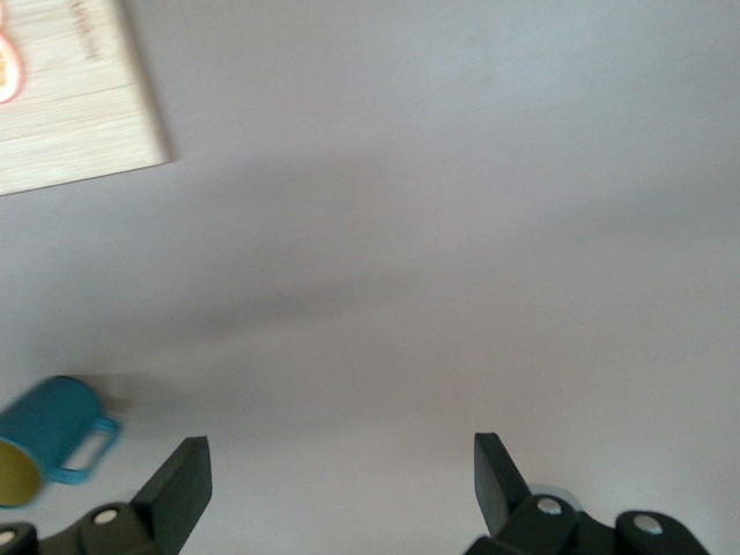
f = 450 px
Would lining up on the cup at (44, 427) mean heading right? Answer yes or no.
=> No.
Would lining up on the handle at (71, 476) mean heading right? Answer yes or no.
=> No.
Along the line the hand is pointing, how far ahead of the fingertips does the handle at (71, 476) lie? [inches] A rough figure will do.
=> 9 inches.
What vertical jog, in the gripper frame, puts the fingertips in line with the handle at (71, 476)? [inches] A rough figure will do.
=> 6 inches down.
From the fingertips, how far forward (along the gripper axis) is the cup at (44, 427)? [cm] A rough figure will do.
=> 22 centimetres.
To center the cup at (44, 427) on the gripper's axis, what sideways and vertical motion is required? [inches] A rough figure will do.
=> 11 inches left, 4 inches down.
